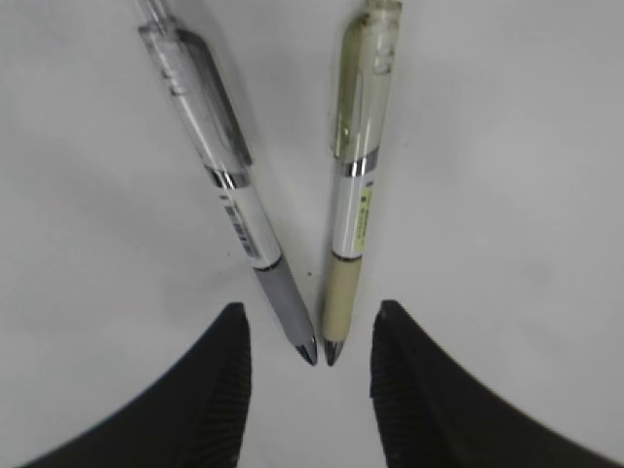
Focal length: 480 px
| depth excess of the surface at (266, 426) over the surface at (331, 297) | 3.6 cm |
| depth excess of the surface at (194, 338) over the surface at (321, 134) | 3.1 cm |
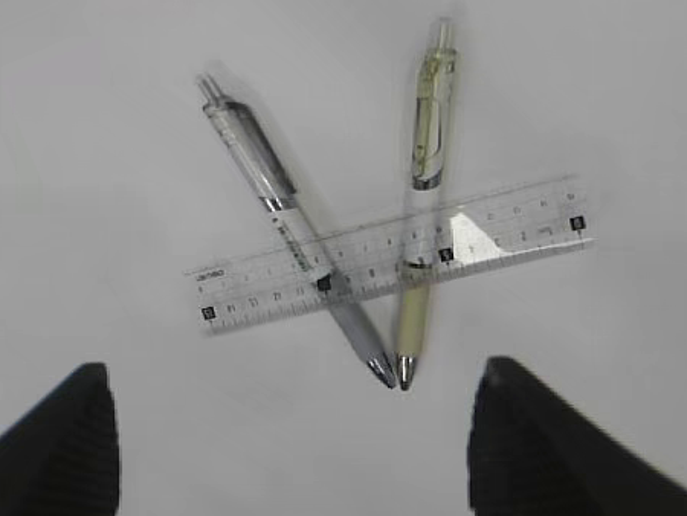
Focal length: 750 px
| depth excess of the surface at (99, 200) over the surface at (9, 461) | 22.7 cm |
